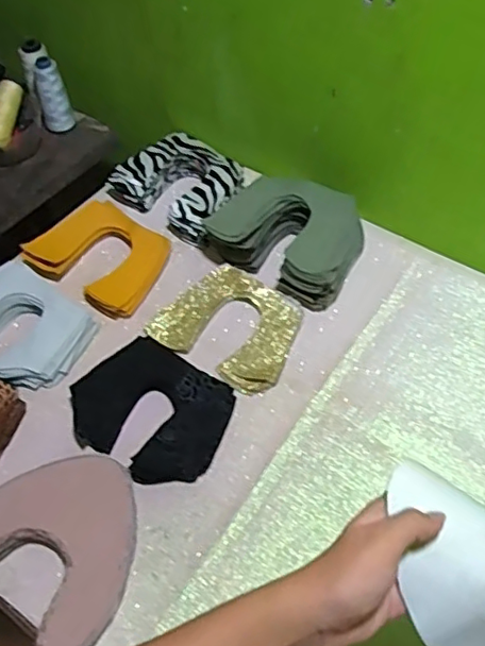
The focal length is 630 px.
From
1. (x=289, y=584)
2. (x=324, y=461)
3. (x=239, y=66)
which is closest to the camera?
(x=289, y=584)

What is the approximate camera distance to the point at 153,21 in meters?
0.851

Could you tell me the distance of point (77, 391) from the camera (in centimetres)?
67.6

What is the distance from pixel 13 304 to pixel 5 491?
23.1 centimetres

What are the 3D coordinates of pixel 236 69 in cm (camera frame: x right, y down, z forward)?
(-0.8, -33.6, 82.0)

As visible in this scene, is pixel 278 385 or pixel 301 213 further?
pixel 301 213

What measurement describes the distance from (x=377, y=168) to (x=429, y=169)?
0.068 m

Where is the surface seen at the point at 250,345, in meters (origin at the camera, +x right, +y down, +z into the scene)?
(0.009, 0.026, 0.729)

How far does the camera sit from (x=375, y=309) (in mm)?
759

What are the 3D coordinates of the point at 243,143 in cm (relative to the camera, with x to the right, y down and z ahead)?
(0.1, -25.7, 89.4)

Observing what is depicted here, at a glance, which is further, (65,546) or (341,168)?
(341,168)

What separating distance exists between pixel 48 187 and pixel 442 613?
2.558 feet

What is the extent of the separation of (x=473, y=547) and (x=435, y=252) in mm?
487

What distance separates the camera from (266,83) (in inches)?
31.60

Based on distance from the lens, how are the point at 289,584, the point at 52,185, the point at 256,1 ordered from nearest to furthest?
the point at 289,584
the point at 256,1
the point at 52,185

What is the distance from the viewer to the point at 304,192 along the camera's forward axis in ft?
2.537

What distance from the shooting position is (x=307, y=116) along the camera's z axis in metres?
0.792

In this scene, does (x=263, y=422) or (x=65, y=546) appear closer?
(x=65, y=546)

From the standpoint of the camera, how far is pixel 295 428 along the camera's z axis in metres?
0.668

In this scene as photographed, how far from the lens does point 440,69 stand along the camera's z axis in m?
0.651

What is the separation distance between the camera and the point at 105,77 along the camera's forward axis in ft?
3.332

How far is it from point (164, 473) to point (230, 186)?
40.0 cm

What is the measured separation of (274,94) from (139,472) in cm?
49.9
